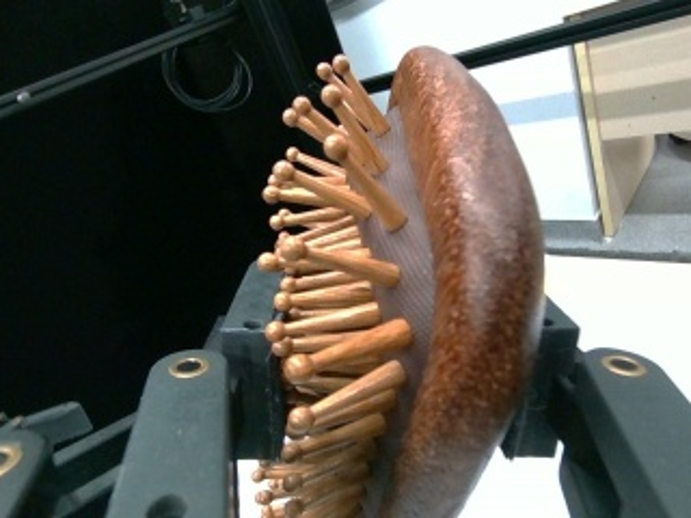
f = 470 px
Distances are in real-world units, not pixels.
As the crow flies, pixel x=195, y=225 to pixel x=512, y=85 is 1.01m.
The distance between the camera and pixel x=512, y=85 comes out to 1.33m.
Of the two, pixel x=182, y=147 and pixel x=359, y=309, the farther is pixel x=182, y=147.
